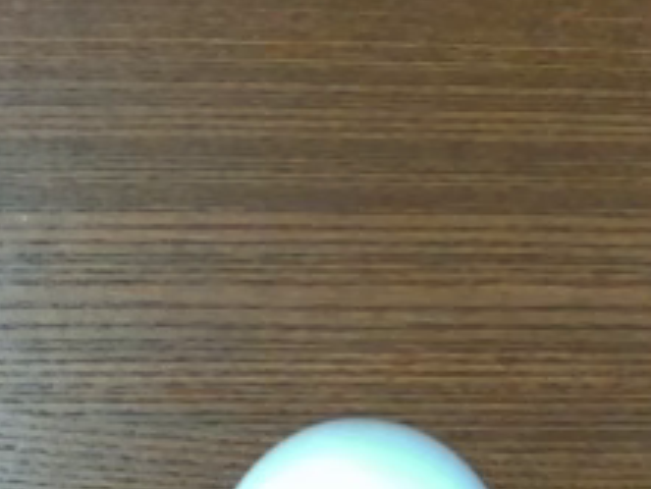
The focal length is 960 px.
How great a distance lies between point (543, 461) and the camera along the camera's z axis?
0.553ft

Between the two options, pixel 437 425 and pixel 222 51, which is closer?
pixel 437 425

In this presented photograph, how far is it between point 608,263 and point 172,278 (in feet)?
0.267

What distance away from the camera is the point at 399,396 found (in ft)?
0.564

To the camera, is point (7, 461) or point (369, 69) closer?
point (7, 461)

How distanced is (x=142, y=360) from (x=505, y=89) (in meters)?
0.086

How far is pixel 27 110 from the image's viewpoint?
0.188m

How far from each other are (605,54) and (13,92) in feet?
0.376

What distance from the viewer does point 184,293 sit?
0.177 m

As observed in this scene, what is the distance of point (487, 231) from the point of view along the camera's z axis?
18.1 cm

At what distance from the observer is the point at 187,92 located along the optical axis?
0.619 ft

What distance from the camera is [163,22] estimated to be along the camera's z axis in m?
0.193

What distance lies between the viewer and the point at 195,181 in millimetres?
184

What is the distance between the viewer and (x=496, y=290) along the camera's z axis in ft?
0.583

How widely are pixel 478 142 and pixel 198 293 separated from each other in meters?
0.060

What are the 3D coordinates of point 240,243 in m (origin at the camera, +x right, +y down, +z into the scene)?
(-0.016, 0.000, 0.180)

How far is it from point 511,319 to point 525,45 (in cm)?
5.5

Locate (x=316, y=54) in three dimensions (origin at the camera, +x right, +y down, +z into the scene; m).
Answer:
(-0.002, -0.036, 0.191)

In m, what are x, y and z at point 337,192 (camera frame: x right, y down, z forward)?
(0.002, -0.009, 0.183)

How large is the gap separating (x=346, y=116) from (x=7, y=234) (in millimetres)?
67
